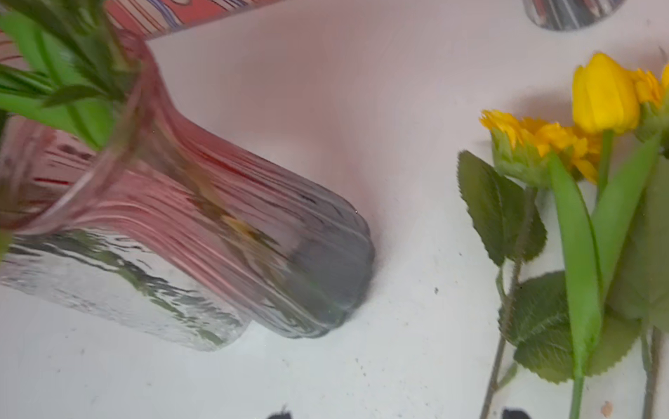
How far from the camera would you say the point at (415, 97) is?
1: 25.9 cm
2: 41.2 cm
2
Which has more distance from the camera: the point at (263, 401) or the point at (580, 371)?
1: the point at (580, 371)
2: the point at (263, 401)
2
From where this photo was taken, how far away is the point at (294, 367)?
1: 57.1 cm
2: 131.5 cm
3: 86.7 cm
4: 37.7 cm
4
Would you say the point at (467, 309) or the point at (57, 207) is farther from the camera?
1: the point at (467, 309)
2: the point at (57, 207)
1
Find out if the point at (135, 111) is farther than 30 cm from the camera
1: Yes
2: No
2
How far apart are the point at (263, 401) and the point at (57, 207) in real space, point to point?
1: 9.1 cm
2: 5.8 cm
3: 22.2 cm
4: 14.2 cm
3
